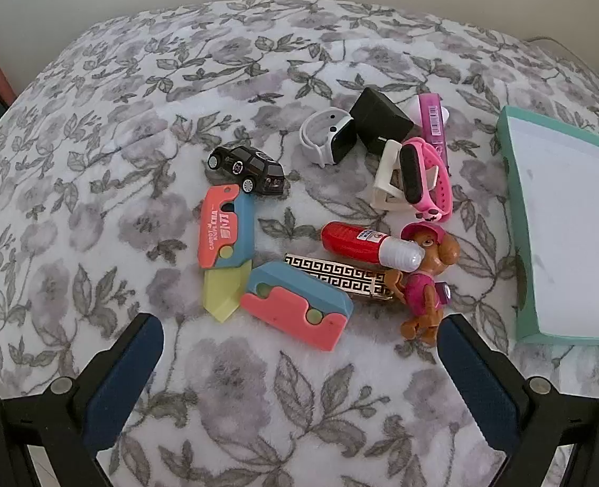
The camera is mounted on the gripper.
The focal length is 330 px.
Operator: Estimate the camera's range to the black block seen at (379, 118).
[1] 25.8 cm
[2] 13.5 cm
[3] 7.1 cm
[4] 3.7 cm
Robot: 1
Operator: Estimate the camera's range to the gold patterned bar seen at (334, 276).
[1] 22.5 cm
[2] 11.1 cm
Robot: 1
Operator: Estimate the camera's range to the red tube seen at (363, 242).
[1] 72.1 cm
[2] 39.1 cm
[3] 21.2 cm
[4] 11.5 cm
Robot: 3
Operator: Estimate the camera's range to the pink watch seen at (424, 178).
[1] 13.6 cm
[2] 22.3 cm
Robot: 2
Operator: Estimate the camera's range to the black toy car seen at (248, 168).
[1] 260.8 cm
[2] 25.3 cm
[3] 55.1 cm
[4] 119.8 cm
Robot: 2
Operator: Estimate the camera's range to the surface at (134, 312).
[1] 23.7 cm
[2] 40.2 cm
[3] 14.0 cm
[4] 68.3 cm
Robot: 1
